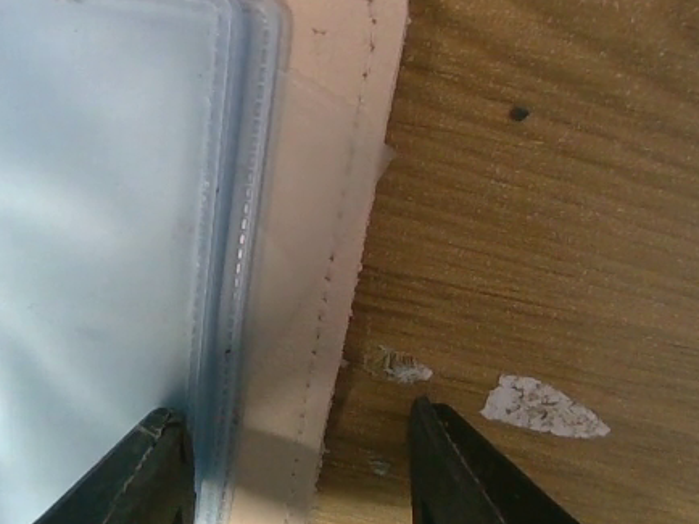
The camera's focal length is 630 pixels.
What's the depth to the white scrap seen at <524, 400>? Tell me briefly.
The white scrap seen at <524, 400> is at a depth of 9.3 cm.
